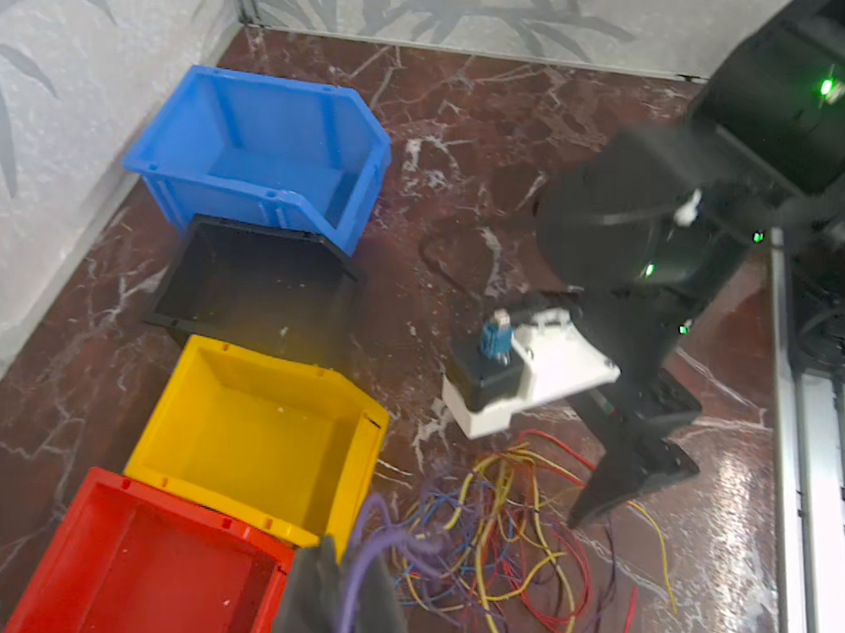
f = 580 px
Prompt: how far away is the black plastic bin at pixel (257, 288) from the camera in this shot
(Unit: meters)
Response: It's about 0.625 meters away.

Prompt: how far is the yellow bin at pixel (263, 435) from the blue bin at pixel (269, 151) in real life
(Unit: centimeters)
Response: Estimated: 34.1 centimeters.

